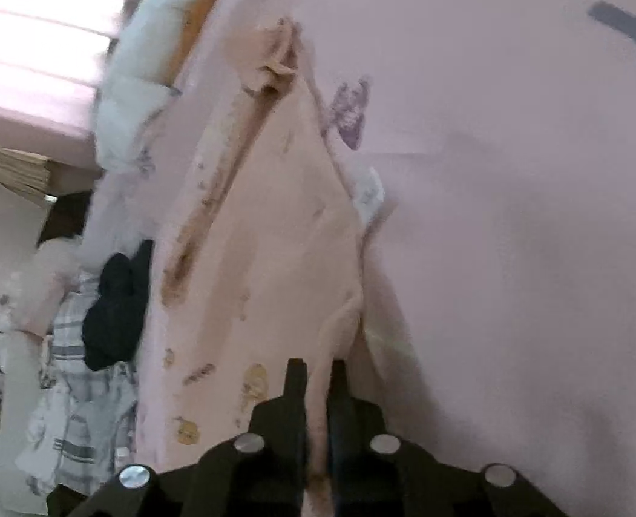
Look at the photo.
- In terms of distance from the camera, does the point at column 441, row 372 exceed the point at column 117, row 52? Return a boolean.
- False
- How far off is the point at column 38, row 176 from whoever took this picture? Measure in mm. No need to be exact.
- It's 1276 mm away.
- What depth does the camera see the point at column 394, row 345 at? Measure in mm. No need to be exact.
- Maybe 111 mm.
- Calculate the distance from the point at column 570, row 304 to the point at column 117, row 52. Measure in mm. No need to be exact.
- About 886 mm apart.
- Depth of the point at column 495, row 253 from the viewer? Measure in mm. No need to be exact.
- Roughly 88 mm.
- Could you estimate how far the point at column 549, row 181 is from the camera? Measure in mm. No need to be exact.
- That's 77 mm.
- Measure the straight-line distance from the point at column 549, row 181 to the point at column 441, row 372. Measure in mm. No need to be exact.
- Roughly 57 mm in a straight line.
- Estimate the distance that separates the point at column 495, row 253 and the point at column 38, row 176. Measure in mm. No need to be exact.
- About 1788 mm apart.
